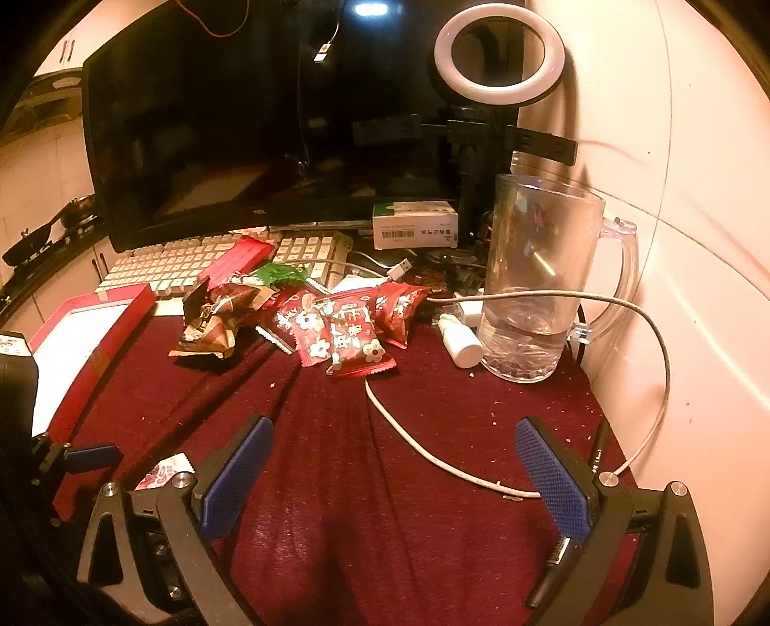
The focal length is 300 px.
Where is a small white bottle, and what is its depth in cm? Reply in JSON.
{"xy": [463, 346], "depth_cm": 22.9}
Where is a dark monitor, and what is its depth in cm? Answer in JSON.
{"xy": [207, 133], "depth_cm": 28.7}
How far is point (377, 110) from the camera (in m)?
0.291
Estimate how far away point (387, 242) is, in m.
0.347
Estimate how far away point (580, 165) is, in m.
0.226
